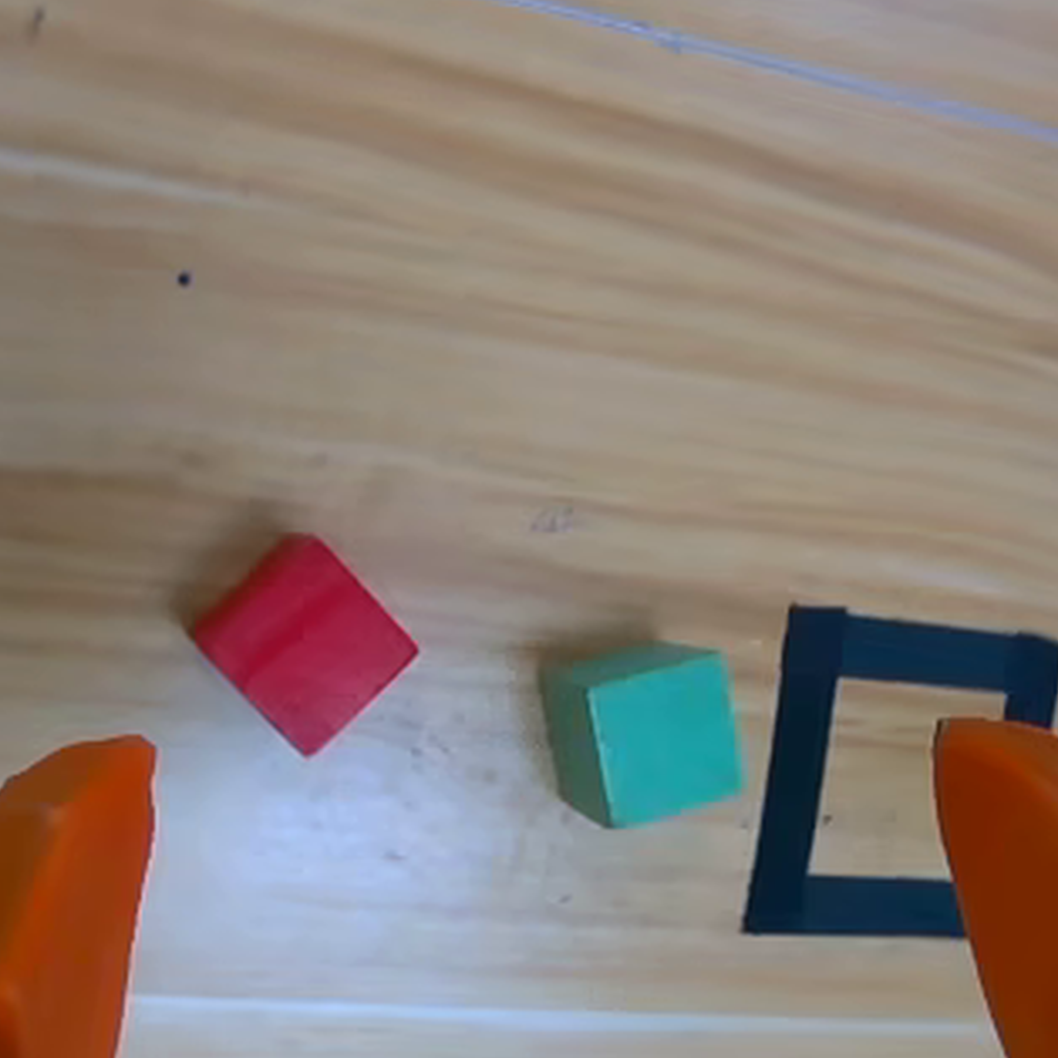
If I tell a helper to swap the green cube located at x=641, y=719 with the smooth small red cube located at x=304, y=641, in which direction would they carry the smooth small red cube located at x=304, y=641 across the image, right or left? Answer: right
To tow the smooth small red cube located at x=304, y=641 over to the green cube located at x=641, y=719, which way should the robot drag it, left or right? Answer: right
